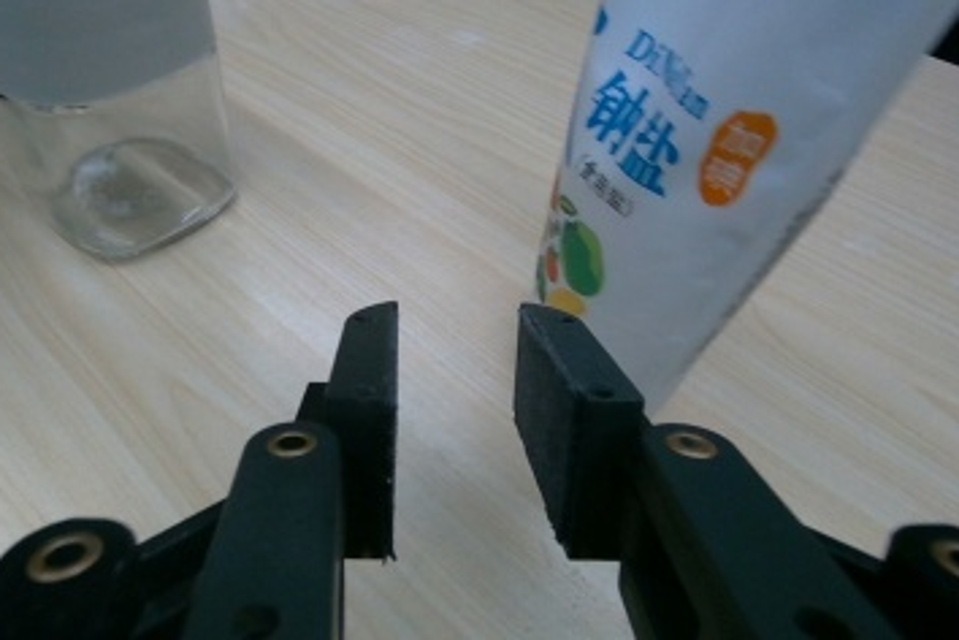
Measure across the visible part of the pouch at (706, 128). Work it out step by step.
Real size ≈ 5.8 cm
Opposite edges: (591, 46), (818, 207)
Size in pixels = √((818 − 591)² + (207 − 46)²) = 278 px
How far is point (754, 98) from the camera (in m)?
0.097
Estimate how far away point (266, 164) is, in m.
0.271
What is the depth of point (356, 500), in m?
0.078
